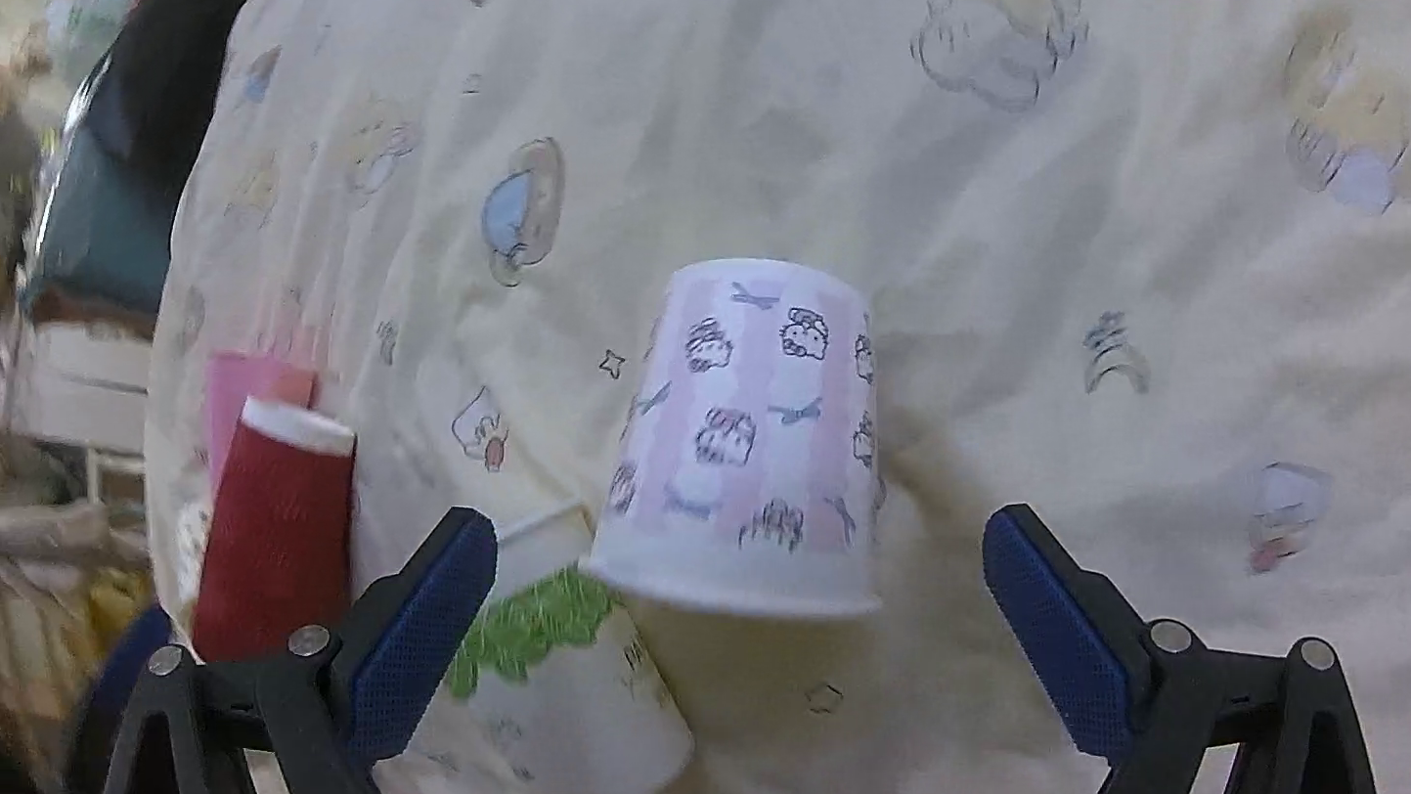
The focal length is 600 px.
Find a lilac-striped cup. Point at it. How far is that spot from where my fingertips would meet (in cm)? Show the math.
Where the fingertips would meet: pixel (744, 508), depth ≈ 12.9 cm
Lilac-striped cup: pixel (755, 446), depth ≈ 11.4 cm
Forward = object depth - fingertip depth = 11.4 - 12.9 = -1.5 cm
Right of the fingertips ≈ 0.2 cm
Down from the fingertips ≈ -1.7 cm
Straight-line distance = √(forward² + right² + down²) = √((-1.5)² + 0.2² + (-1.7)²) = 2.3 cm
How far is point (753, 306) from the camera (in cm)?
12.6
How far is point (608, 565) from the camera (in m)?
0.11
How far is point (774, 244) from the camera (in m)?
0.17
